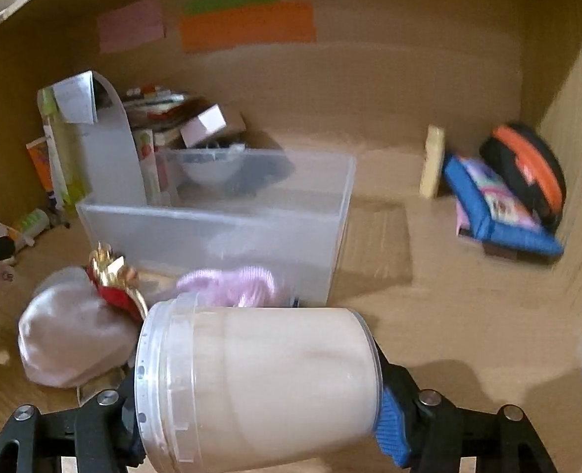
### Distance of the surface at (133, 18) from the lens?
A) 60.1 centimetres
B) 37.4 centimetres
B

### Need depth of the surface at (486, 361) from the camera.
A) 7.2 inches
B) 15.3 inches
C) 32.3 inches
A

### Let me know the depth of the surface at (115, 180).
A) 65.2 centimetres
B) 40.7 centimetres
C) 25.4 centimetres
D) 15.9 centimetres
B

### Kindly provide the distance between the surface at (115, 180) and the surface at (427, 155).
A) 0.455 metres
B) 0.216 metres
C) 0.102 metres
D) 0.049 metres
A

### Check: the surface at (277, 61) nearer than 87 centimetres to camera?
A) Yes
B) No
A

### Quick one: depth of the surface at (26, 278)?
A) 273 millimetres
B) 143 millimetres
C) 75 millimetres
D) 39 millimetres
A

